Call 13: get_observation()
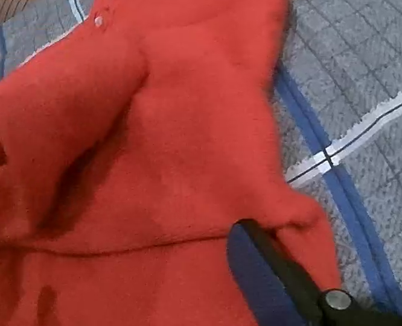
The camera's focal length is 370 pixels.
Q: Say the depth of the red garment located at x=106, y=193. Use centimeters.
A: 15.4 cm
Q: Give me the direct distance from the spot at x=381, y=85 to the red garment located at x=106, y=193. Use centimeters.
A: 12.3 cm
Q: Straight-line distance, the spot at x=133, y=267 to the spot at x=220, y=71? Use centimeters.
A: 8.6 cm
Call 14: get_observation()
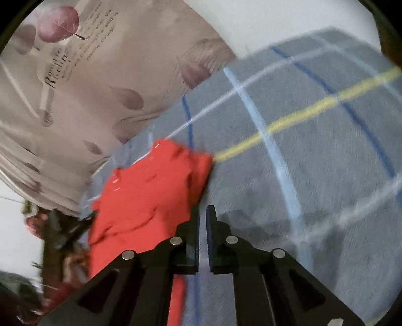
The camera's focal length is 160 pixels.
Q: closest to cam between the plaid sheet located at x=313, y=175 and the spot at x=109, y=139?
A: the plaid sheet located at x=313, y=175
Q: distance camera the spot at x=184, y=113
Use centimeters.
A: 28.0 cm
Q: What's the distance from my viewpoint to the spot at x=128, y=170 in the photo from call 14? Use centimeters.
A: 33.8 cm
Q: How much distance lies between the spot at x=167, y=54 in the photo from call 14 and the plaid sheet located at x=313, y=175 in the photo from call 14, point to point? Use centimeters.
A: 30.3 cm
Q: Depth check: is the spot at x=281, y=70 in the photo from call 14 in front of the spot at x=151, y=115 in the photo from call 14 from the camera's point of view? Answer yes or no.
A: yes
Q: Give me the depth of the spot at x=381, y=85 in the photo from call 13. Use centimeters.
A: 13.6 cm
